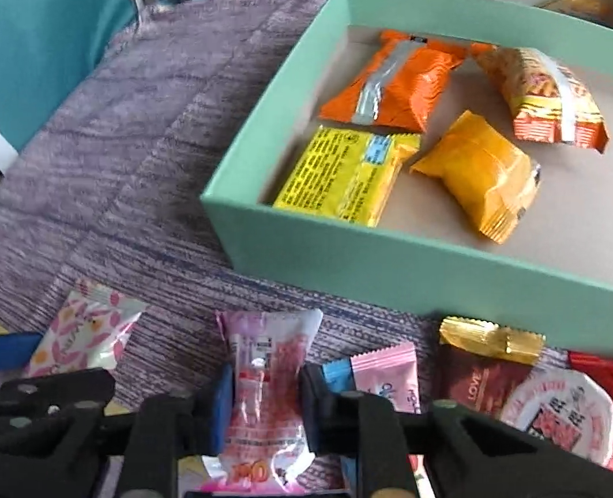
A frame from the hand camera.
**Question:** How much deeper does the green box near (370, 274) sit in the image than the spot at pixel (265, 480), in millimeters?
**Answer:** 50

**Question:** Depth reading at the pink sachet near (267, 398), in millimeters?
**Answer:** 135

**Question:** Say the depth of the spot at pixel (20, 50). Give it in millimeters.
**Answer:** 328

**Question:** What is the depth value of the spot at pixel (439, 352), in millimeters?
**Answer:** 176

